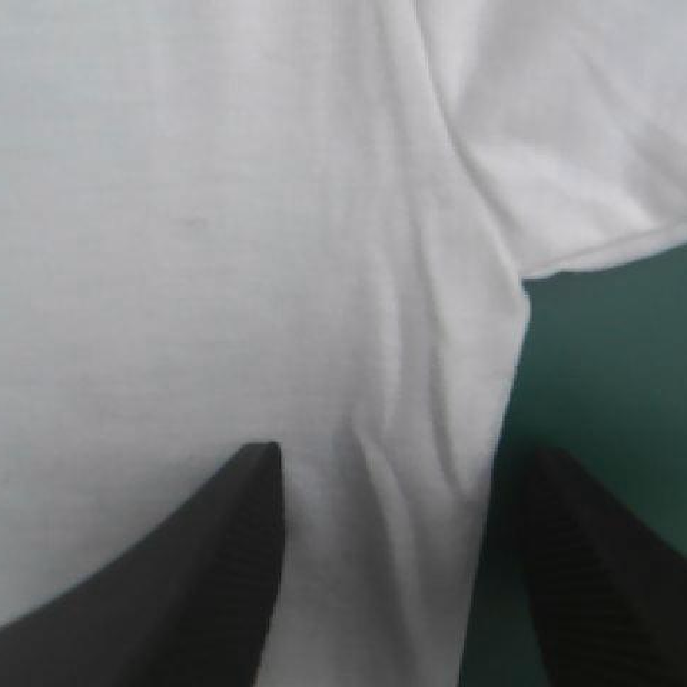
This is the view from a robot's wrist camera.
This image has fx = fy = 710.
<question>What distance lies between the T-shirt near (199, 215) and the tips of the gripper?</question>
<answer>5.9cm</answer>
